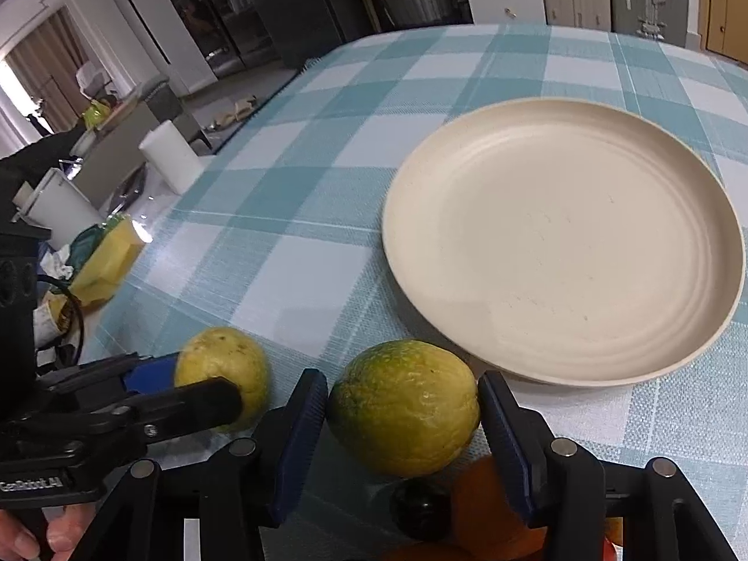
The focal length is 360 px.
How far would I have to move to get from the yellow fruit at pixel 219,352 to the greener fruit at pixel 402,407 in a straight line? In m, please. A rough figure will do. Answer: 0.09m
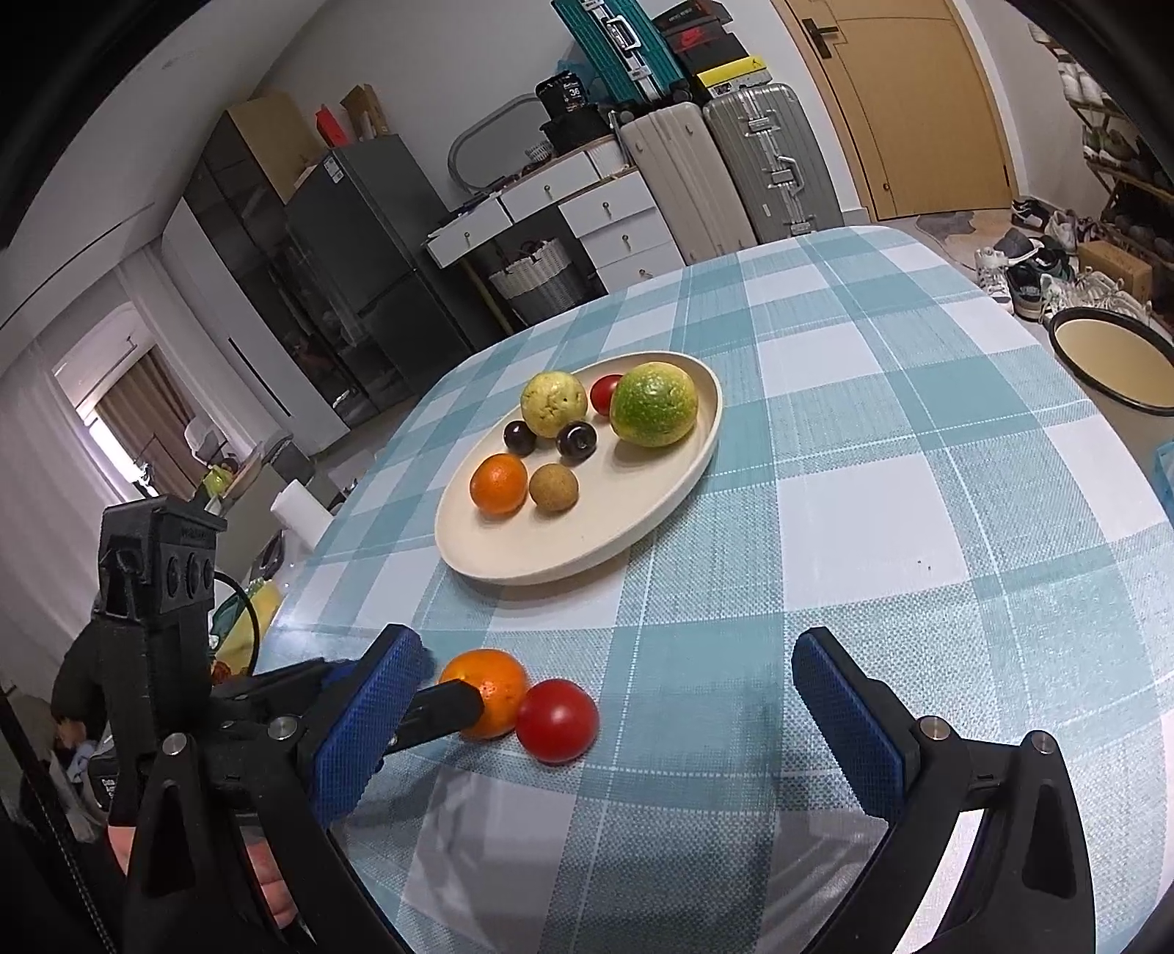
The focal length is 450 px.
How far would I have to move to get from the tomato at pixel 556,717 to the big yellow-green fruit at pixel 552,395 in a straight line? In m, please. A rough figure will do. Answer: 0.21m
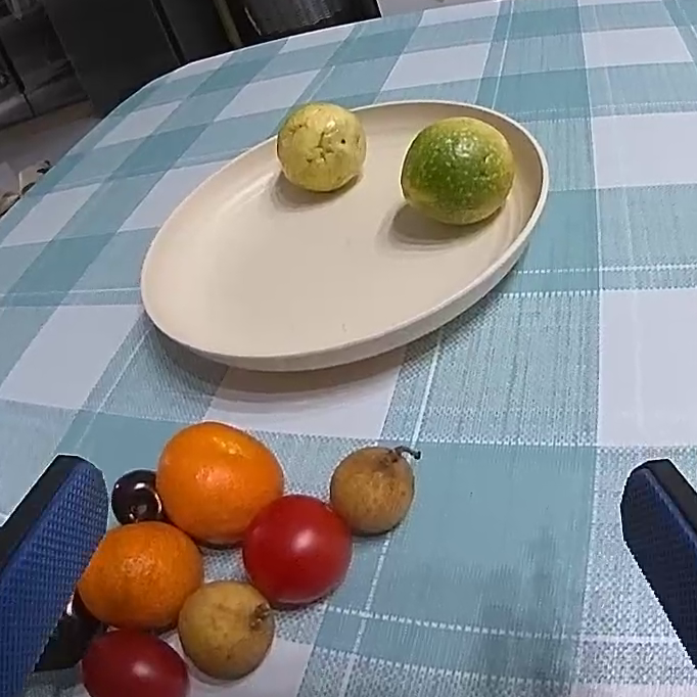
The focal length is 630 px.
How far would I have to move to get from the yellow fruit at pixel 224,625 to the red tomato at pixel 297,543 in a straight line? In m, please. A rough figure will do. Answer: 0.03m
